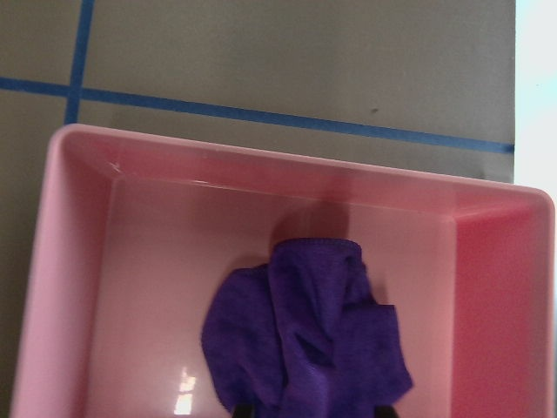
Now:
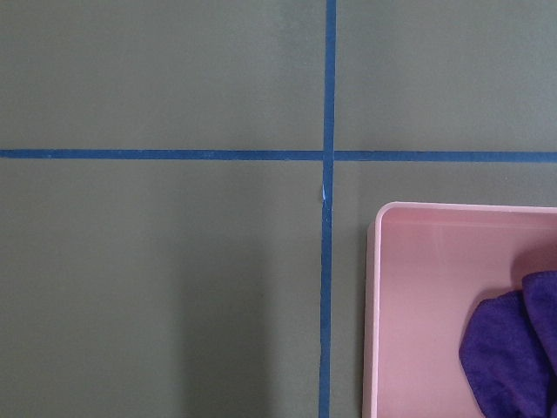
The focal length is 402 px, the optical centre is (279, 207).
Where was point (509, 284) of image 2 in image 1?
[267, 254]
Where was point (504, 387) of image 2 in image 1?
[244, 372]
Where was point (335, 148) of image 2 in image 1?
[83, 85]
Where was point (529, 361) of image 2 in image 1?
[270, 340]
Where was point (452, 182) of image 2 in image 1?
[217, 138]
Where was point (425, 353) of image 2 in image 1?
[164, 332]
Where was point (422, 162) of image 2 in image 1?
[185, 112]
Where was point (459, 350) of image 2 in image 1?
[202, 329]
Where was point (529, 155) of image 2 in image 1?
[302, 118]
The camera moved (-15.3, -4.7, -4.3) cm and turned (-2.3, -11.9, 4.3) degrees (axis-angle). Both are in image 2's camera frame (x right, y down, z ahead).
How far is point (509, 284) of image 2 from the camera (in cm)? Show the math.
In image 1: (267, 254)
Lens distortion: small
Corrected for the turn = (267, 254) rotated by (2.3, 11.9, -4.3) degrees = (354, 236)
Disparity in x = 354 − 509 = -155 px
Pixels from centre = 354 − 279 = 75 px
Depth = (focal length × move right − pixels from centre × move ahead) ÷ disparity = (402 × (-15.3) − 75 × (-4.3)) ÷ (-155) = (-6150.6 − (-322.5)) ÷ (-155) = -5828.1 ÷ (-155) = 37.6 cm
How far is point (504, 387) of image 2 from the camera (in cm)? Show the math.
In image 1: (244, 372)
Lens distortion: small
Corrected for the turn = (244, 372) rotated by (2.3, 11.9, -4.3) degrees = (339, 353)
Disparity in x = 339 − 504 = -165 px
Pixels from centre = 339 − 279 = 60 px
Depth = (focal length × move right − pixels from centre × move ahead) ÷ disparity = (402 × (-15.3) − 60 × (-4.3)) ÷ (-165) = (-6150.6 − (-258)) ÷ (-165) = -5892.6 ÷ (-165) = 35.7 cm
